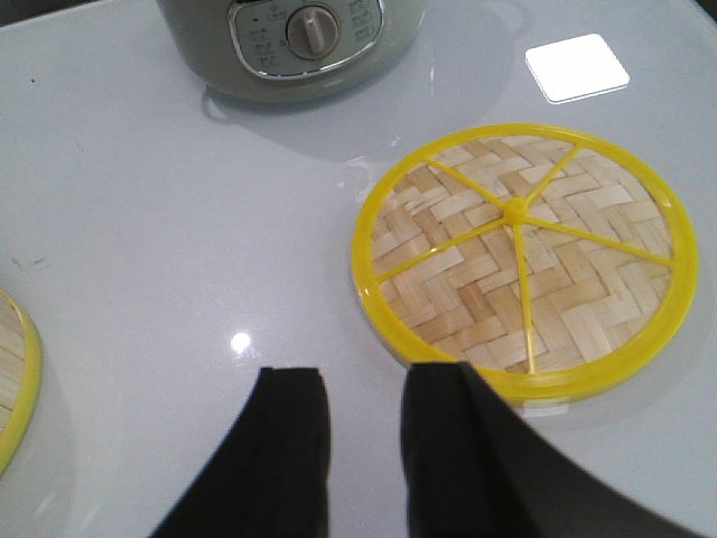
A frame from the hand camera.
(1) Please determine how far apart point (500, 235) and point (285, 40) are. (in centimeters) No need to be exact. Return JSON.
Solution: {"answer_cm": 22}
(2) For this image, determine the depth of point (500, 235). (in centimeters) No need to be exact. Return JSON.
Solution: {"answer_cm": 35}
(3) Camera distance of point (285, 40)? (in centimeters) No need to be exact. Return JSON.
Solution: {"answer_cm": 43}
